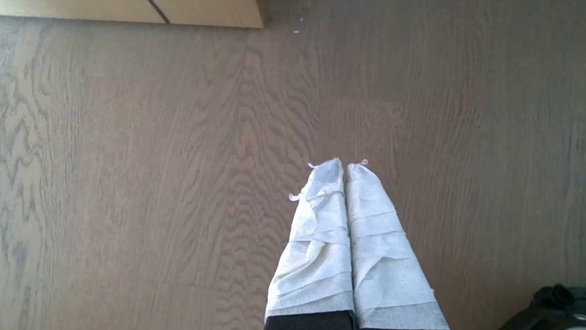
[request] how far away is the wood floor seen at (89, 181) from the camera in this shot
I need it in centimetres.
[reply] Around 69.9 centimetres.
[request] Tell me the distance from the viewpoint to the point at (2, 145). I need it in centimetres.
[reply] Around 71.8 centimetres.
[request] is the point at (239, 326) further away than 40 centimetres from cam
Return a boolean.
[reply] true
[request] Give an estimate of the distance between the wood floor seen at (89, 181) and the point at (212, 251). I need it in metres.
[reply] 0.243 metres
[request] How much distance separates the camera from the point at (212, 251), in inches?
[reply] It's roughly 26.4 inches from the lens.
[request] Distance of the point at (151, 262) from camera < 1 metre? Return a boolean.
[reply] true
